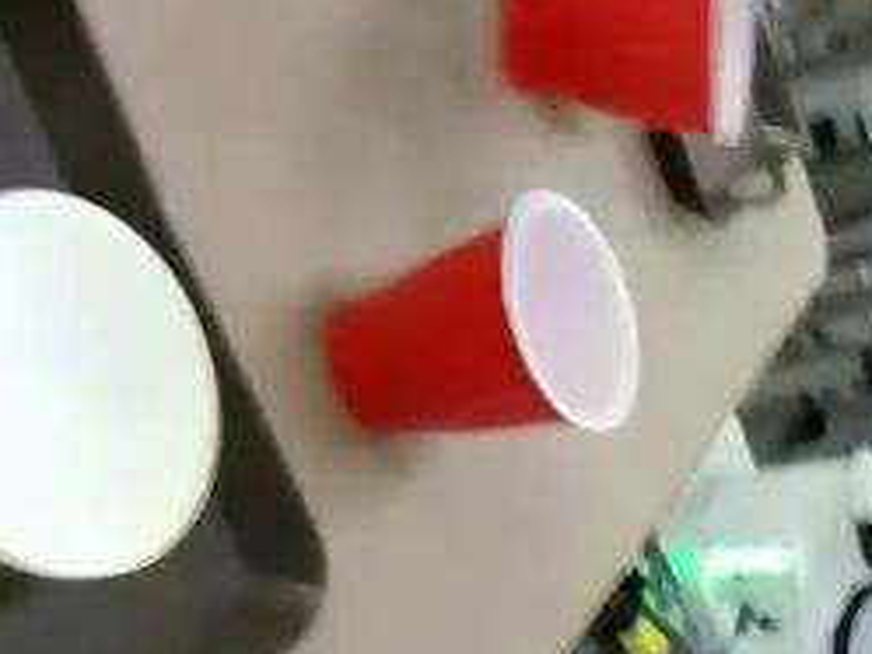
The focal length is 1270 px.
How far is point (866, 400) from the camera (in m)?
2.920
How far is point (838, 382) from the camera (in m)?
2.951
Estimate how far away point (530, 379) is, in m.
0.480
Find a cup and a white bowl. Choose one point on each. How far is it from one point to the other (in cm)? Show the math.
Cup: at (509, 330), depth ≈ 47.3 cm
White bowl: at (47, 417), depth ≈ 33.6 cm
Difference in the image plane ≈ 12.8 cm
Depth difference = 47.3 − 33.6 = 13.7 cm
Total distance = √(difference in the image plane² + depth difference²) = √(12.8² + 13.7²) = 18.7 cm
